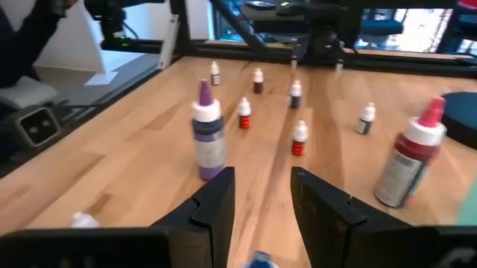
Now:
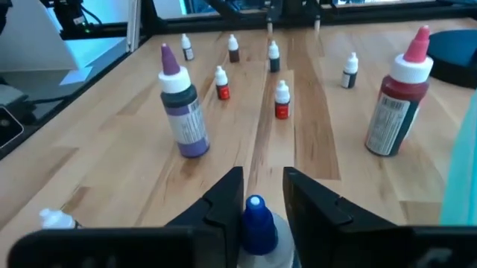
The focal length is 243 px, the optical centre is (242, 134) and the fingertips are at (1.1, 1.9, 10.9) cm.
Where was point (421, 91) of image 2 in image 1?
[432, 153]
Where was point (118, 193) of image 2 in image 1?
[138, 204]
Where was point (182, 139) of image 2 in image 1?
[203, 162]
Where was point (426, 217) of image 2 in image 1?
out of view
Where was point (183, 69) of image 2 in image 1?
[216, 102]
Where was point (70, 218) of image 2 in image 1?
[97, 224]
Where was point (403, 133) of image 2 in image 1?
[412, 189]
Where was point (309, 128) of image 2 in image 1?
[321, 168]
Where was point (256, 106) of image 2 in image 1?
[274, 139]
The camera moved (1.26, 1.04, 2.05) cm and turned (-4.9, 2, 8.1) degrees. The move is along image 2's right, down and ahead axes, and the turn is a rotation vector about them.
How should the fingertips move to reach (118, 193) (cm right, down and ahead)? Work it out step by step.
Same point in image 1: (138, 204)
Lens distortion: small
Corrected for the turn = (138, 204) rotated by (4.9, -2, -8.1) degrees = (140, 197)
Parallax in x = 140 − 118 = 22 px
Pixels from centre = 140 − 242 = -102 px
Depth = (focal length × move right − pixels from centre × move ahead) ÷ parallax = (243 × 1.26 − (-102) × 2.05) ÷ 22 = (306.18 − (-209.1)) ÷ 22 = 515.28 ÷ 22 = 23.4 cm
Right of the camera ≈ -12.1 cm
Down from the camera ≈ 5.7 cm
Offset = (right, down, depth) − fingertips = (-12.1, 5.7, 23.4) − (1.1, 1.9, 10.9) = (-13.2, 3.8, 12.5) cm
Is that point where the fingertips would close? no
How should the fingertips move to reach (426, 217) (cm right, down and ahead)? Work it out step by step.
Same point in image 1: out of view, so can't triangulate
Depth by eye ≈ 19.3 cm
Right of the camera ≈ 14.8 cm
Down from the camera ≈ 6.6 cm
Offset = (right, down, depth) − fingertips = (14.8, 6.6, 19.3) − (1.1, 1.9, 10.9) = (13.7, 4.7, 8.4) cm
Is that point where the fingertips would close? no
